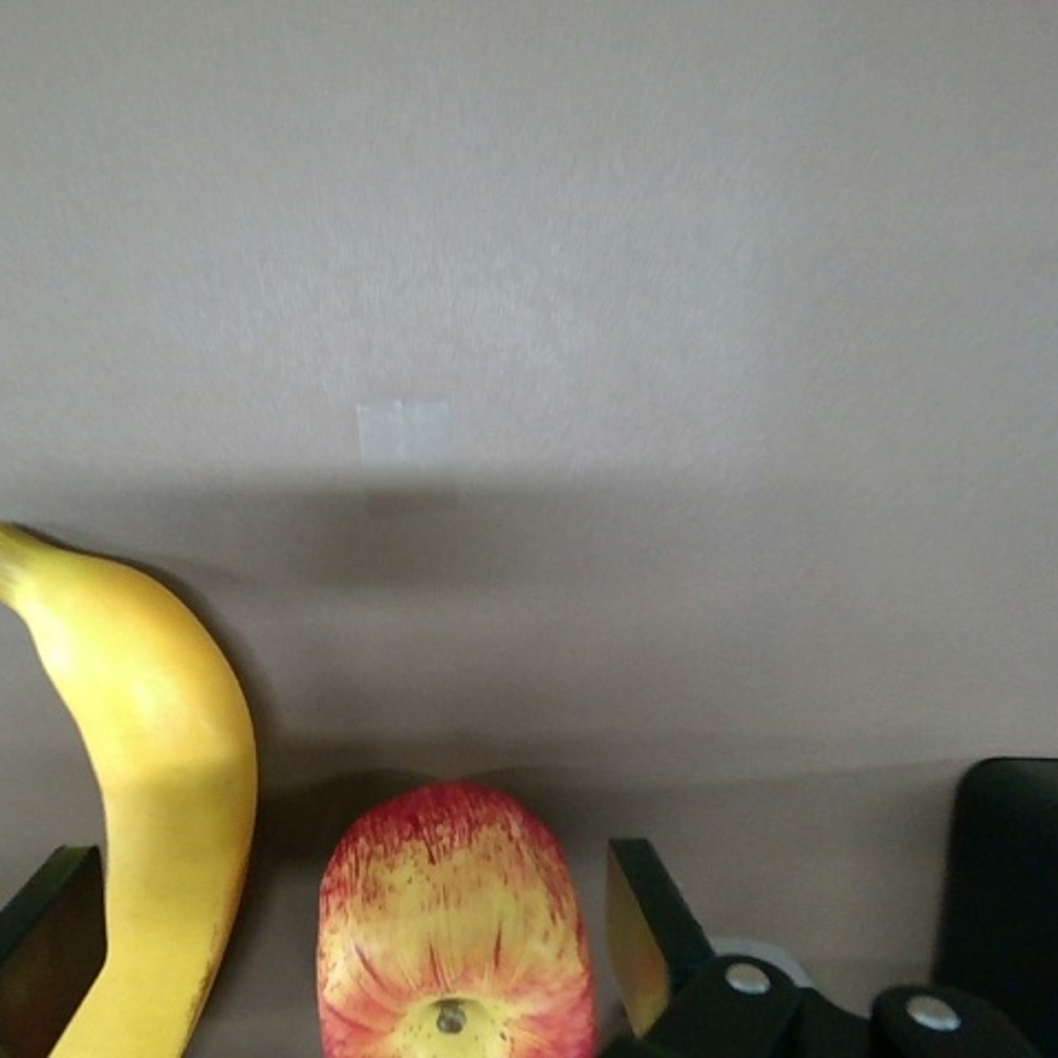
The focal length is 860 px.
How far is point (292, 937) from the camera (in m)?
0.242
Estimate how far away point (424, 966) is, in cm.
17.9
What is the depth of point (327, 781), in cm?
23.6
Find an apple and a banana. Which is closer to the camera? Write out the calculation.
Apple: pixel (455, 948), depth: about 17.9 cm
Banana: pixel (146, 682), depth: about 20.3 cm
Compare the depths: 17.9 < 20.3
Answer: apple
